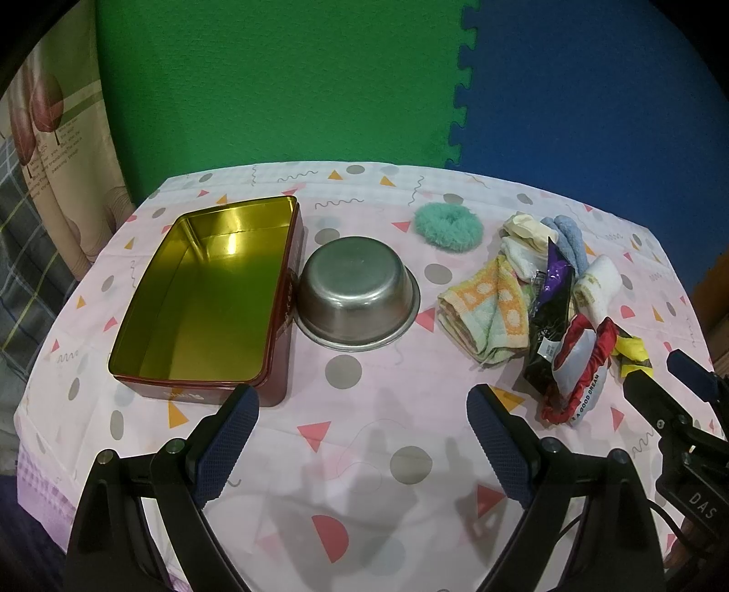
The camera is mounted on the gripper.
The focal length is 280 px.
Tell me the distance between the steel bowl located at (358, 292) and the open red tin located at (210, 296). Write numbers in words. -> Eighteen centimetres.
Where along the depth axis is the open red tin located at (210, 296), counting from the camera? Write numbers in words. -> Twenty-eight centimetres.
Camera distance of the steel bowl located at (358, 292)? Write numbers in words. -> Twenty-four centimetres.
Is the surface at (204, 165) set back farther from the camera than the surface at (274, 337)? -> Yep.
